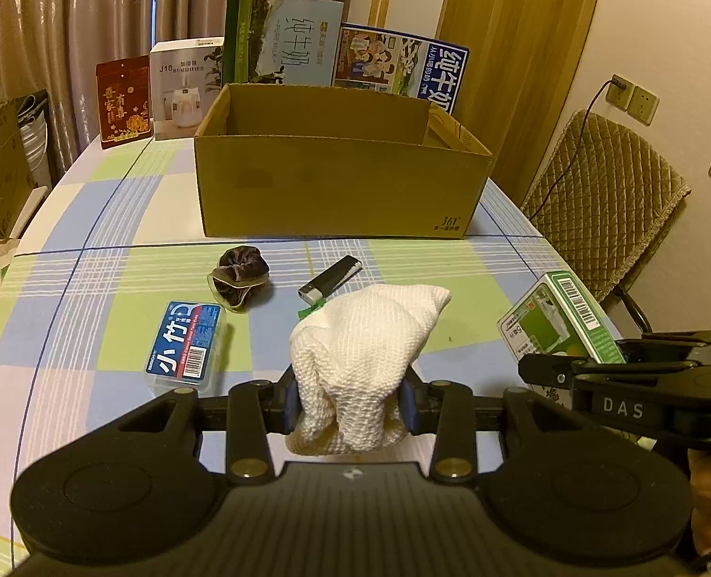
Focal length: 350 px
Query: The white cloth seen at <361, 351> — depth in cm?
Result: 12.6 centimetres
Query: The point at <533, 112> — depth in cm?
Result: 85.1 centimetres
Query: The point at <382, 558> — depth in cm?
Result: 4.0 centimetres
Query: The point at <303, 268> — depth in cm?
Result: 37.9 centimetres
